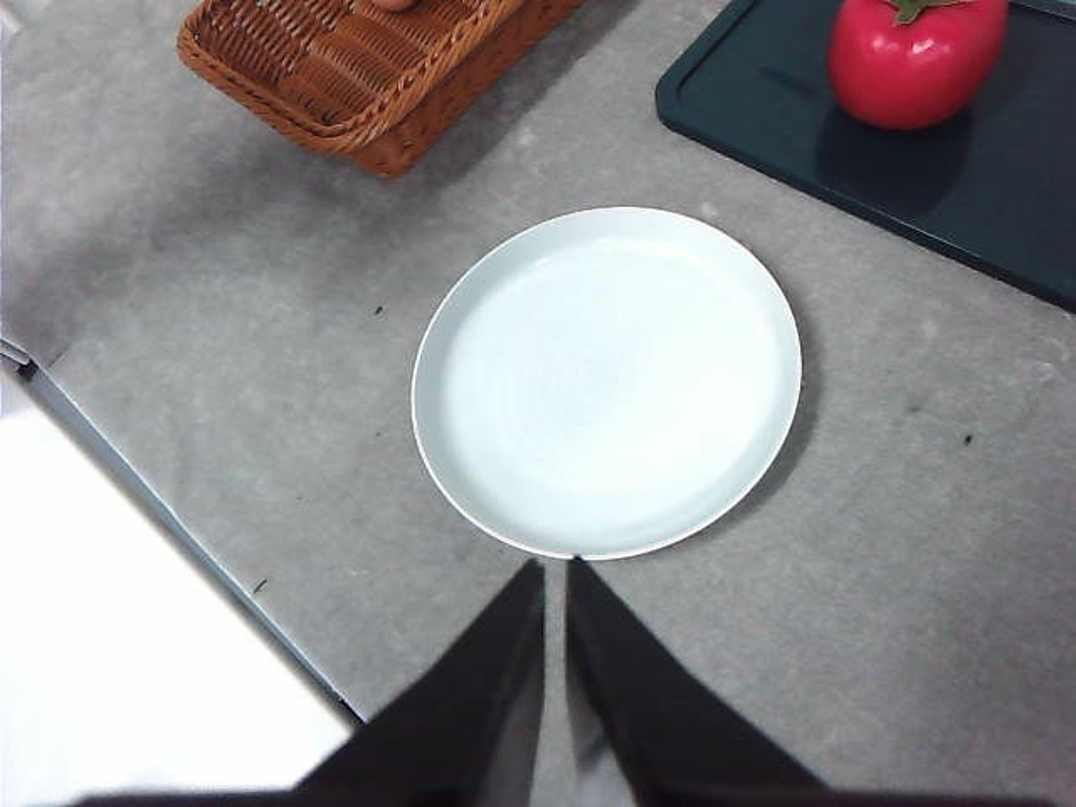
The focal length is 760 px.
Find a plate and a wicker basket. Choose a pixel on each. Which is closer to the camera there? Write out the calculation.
Plate: pixel (607, 379), depth ≈ 37.2 cm
Wicker basket: pixel (363, 83), depth ≈ 50.5 cm
Compare the depths: 37.2 < 50.5
Closer to the camera: plate
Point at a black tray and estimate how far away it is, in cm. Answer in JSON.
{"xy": [977, 185], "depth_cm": 36.7}
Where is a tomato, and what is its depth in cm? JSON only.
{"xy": [910, 59], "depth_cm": 34.1}
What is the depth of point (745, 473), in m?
0.33
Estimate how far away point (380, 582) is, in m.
0.36
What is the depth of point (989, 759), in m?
0.27
